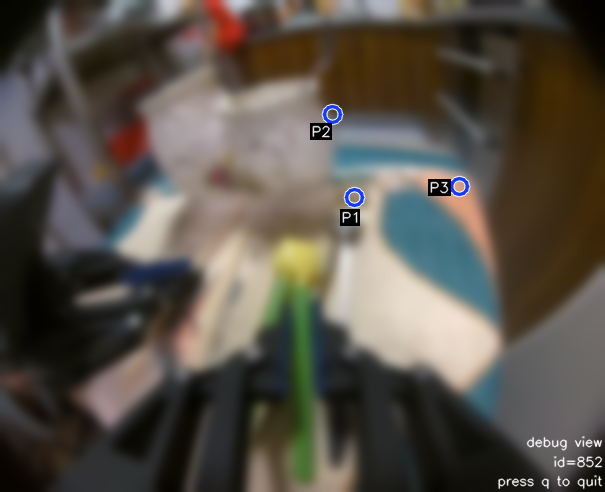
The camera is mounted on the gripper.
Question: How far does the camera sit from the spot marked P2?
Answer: Around 140.0 cm.

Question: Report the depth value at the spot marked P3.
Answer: Depth: 17.8 cm.

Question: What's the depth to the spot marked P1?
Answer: 19.8 cm or so.

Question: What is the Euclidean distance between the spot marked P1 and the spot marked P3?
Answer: 10.6 cm or so.

